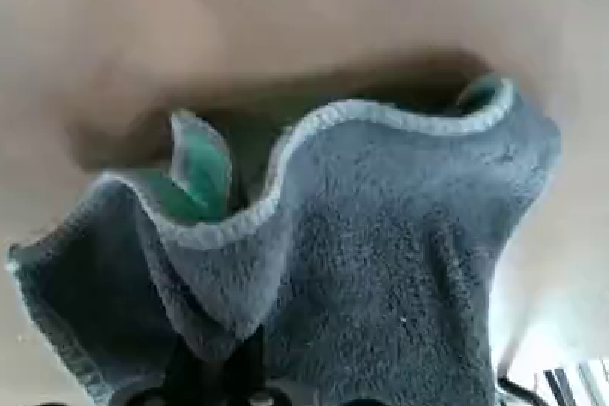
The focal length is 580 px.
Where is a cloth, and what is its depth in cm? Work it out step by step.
Pixel: (364, 252)
Endpoints: (73, 212), (495, 263)
Apparent span = √((495 - 73)² + (263 - 212)²) = 425 px
True span ≈ 11.4 cm
Depth = focal length · true span / apparent span = 580 · 11.4 / 425 = 15.6 cm
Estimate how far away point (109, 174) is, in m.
0.14
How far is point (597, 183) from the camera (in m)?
0.22
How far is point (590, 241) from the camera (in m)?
0.27
